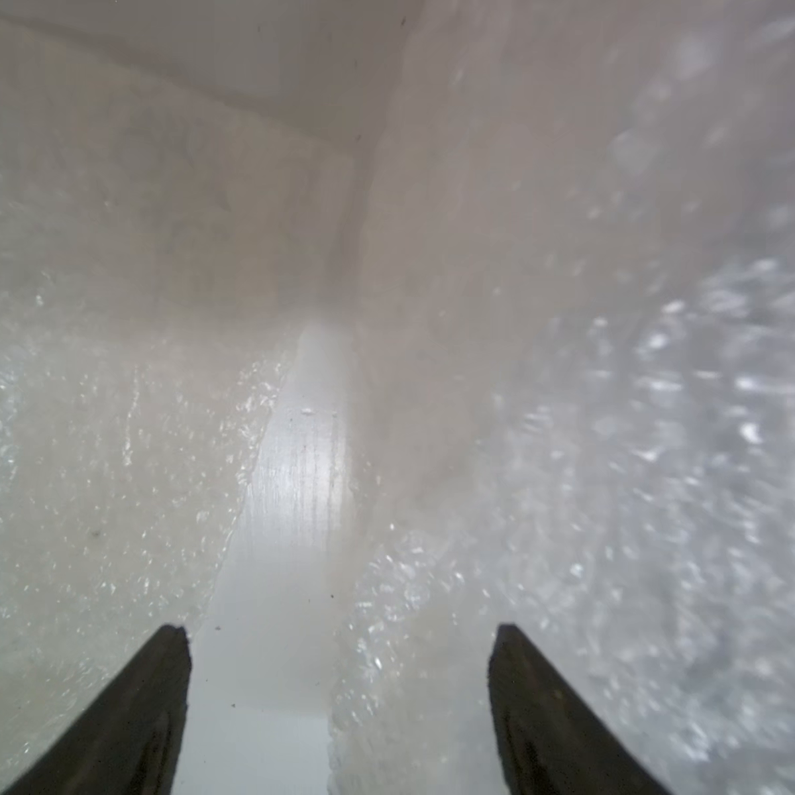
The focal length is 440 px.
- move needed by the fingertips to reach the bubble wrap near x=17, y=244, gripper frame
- Left by 10.6cm, up by 6.4cm, forward by 8.9cm
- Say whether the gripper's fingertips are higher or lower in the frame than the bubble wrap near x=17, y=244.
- Lower
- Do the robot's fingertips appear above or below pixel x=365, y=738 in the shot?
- Above
